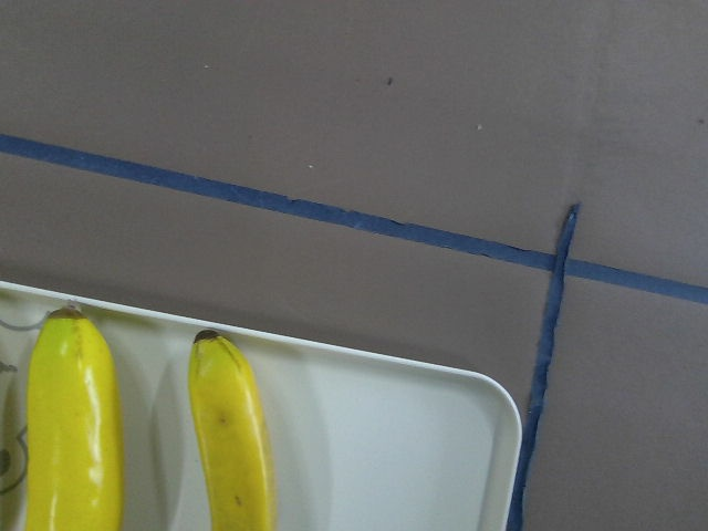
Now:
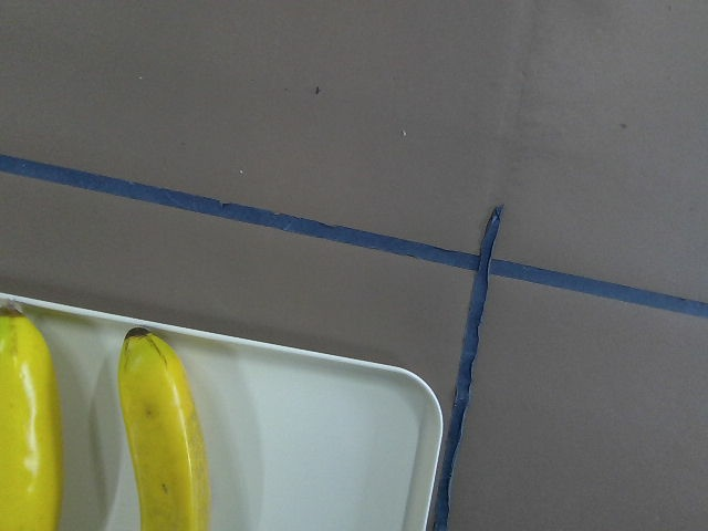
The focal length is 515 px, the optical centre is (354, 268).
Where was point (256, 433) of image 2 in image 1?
[325, 441]
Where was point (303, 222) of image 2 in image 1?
[373, 220]
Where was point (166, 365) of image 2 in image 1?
[239, 370]
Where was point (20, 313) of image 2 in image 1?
[80, 314]
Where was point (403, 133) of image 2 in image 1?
[476, 126]
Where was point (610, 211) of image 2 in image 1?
[688, 211]
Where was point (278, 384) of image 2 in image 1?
[348, 389]
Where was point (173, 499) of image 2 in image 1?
[248, 512]
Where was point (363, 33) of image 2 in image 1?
[435, 21]
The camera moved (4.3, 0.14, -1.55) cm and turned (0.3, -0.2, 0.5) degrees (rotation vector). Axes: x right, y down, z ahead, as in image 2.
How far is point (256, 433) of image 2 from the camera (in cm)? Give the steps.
Match in image 1: (325, 441)
Lens distortion: small
Corrected for the turn = (325, 441) rotated by (-0.3, 0.2, -0.5) degrees = (328, 444)
Parallax in x = 328 - 256 = 72 px
Pixels from centre = 328 - 354 = -26 px
Depth = (focal length * move right - pixels from centre * move ahead) / parallax = (515 * 4.3 - (-26) * (-1.55)) / 72 = (2214.5 - 40.3) / 72 = 2174.2 / 72 = 30.2 cm
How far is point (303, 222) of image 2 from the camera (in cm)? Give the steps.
Match in image 1: (373, 220)
Lens distortion: small
Corrected for the turn = (373, 220) rotated by (-0.3, 0.2, -0.5) degrees = (374, 223)
Parallax in x = 374 - 303 = 71 px
Pixels from centre = 374 - 354 = 20 px
Depth = (focal length * move right - pixels from centre * move ahead) / parallax = (515 * 4.3 - 20 * (-1.55)) / 71 = (2214.5 - (-31)) / 71 = 2245.5 / 71 = 31.6 cm
